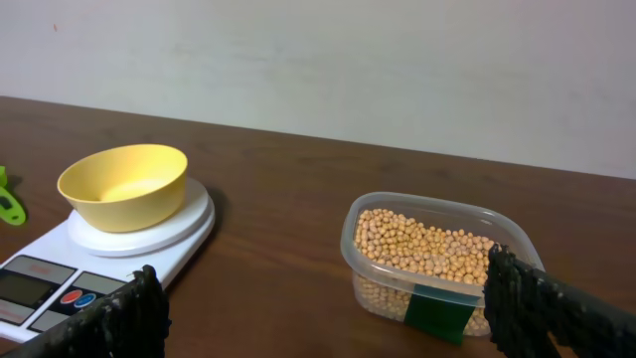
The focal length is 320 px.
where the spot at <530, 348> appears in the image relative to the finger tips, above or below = Below
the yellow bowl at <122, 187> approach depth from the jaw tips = 26.1 centimetres
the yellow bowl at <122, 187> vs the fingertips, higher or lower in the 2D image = Higher
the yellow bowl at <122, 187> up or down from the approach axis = Down
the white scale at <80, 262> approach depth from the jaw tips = 16.5 centimetres
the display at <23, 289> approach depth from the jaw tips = 13.7 centimetres
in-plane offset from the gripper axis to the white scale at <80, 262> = Left by 22.0 centimetres, down by 12.5 centimetres
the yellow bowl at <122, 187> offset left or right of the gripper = Left by 22.6 centimetres
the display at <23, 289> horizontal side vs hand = Left
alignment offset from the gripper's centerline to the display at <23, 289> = Left by 25.2 centimetres, down by 13.2 centimetres
